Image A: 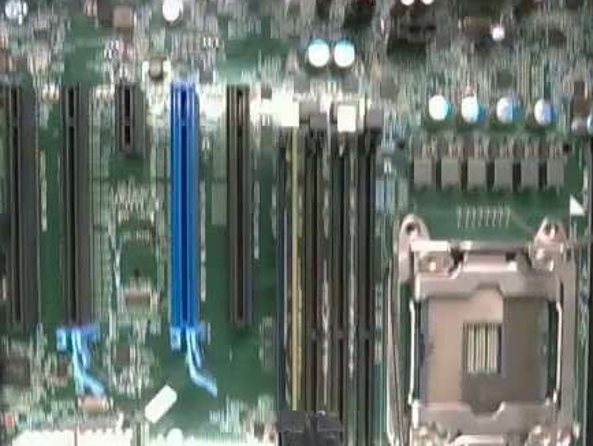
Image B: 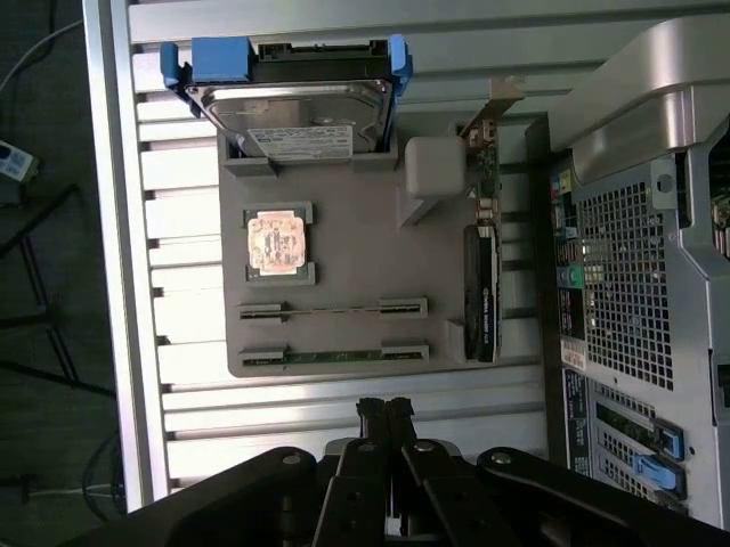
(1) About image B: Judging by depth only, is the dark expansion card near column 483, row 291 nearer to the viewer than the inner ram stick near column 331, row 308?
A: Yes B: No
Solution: A
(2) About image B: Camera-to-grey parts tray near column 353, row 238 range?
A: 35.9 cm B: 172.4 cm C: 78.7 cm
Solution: A
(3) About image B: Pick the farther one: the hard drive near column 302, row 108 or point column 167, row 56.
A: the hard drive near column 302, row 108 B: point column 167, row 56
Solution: A
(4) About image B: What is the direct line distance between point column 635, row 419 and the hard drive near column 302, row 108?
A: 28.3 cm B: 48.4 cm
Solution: A
